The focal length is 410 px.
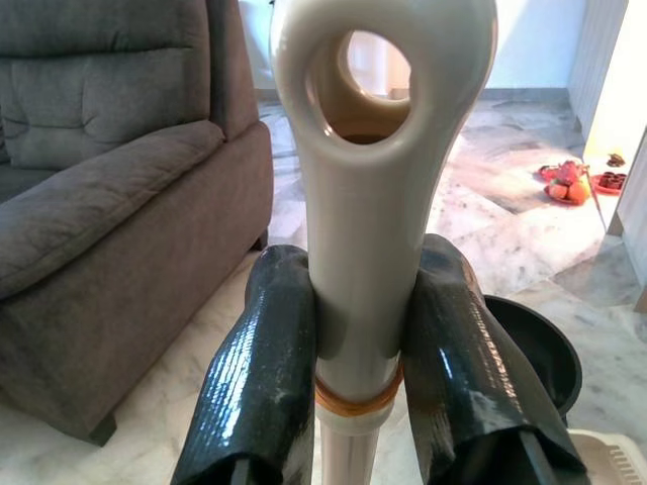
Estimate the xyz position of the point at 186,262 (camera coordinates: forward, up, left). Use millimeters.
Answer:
(999, -48, 339)

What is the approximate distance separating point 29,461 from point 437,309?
1.174 metres

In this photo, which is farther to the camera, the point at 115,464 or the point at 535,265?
the point at 535,265

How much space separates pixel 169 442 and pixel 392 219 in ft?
3.360

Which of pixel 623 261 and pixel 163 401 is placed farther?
pixel 623 261

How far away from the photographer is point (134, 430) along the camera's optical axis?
940mm

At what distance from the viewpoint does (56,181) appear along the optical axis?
0.844m

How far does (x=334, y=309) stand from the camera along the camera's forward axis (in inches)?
3.16

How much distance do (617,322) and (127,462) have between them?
1.222 m

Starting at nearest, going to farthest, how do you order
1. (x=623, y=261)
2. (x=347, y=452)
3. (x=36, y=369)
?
(x=347, y=452), (x=36, y=369), (x=623, y=261)

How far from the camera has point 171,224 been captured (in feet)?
3.029

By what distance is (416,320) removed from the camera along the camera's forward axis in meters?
0.074

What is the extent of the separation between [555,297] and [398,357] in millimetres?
1242

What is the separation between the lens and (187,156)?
95.6 cm

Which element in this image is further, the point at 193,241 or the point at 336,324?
the point at 193,241

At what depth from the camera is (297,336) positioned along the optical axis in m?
0.067

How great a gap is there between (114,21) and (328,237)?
1.139 metres

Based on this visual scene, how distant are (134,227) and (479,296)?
0.883 metres

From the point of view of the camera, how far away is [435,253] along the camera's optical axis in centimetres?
8.9

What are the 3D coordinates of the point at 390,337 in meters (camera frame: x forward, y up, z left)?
(0.085, -0.020, -0.013)

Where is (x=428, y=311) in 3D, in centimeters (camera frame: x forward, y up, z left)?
(7.0, -1.2, -1.7)

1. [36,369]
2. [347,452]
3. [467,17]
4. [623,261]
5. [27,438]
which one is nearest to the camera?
[467,17]

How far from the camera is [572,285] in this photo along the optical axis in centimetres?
118.4
